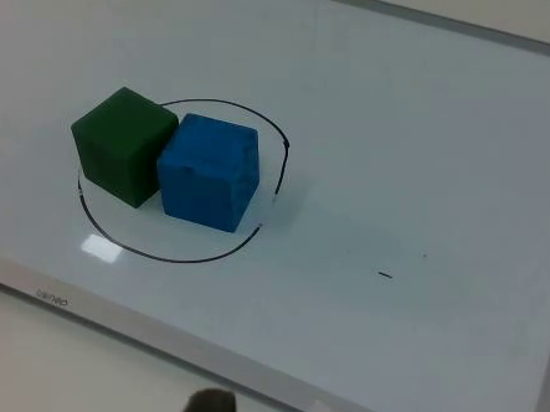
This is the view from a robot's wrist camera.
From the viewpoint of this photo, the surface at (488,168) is 53.2 cm away.
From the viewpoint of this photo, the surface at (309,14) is 65.9 cm away.
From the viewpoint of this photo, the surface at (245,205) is 49.5 cm away.
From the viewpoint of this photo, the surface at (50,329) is 44.5 cm away.
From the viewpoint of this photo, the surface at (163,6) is 66.7 cm away.
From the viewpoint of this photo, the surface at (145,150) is 47.7 cm away.
